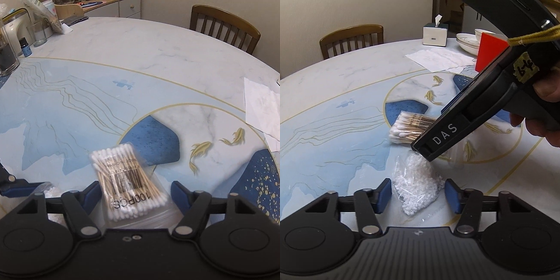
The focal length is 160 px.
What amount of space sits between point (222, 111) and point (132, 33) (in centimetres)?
31.7

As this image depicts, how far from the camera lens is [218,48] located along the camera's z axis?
0.343 metres

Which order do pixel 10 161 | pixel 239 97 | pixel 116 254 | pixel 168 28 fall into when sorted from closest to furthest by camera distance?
pixel 116 254 < pixel 10 161 < pixel 239 97 < pixel 168 28

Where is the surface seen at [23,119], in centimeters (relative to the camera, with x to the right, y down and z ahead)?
(-19.1, -3.7, 21.2)

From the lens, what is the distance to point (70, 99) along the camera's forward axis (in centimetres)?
23.0

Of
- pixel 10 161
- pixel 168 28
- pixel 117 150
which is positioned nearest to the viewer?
pixel 117 150

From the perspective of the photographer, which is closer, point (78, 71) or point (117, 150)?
point (117, 150)

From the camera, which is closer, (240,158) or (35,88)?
(240,158)

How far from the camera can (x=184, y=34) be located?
1.218 ft

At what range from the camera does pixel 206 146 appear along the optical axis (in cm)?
19.1

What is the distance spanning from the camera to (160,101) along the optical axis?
22.7cm

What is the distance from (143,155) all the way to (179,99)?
10.7 centimetres

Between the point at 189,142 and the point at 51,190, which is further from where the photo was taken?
the point at 189,142

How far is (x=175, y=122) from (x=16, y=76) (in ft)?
1.250

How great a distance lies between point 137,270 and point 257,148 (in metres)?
0.235

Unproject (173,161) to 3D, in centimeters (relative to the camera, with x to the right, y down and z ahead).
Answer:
(3.8, 2.4, 18.0)

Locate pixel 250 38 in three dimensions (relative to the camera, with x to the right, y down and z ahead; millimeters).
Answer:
(664, -619, 649)

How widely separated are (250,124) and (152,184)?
0.627 ft

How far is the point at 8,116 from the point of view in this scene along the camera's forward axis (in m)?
0.215

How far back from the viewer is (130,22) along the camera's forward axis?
0.413 m

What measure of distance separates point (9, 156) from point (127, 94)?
0.670 ft

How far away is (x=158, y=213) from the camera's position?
0.469 feet

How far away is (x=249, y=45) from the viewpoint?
67.5 centimetres
